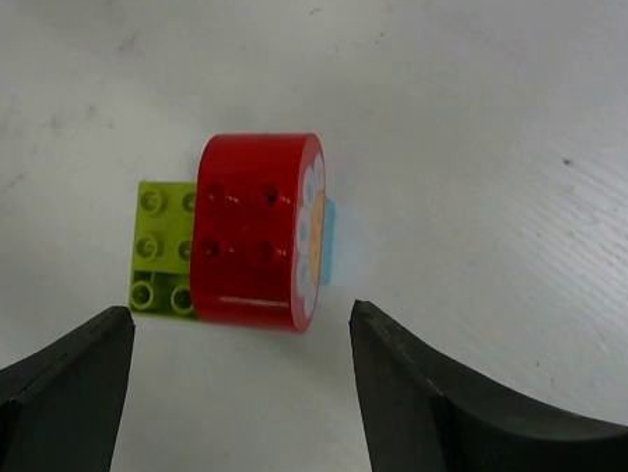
With 0.9 inches more along my pointing direction, would I still be short of the green brick at 165,205? Yes
For alignment with the green brick at 165,205, what lateral step should the arm take? 1.0 inches left, approximately.
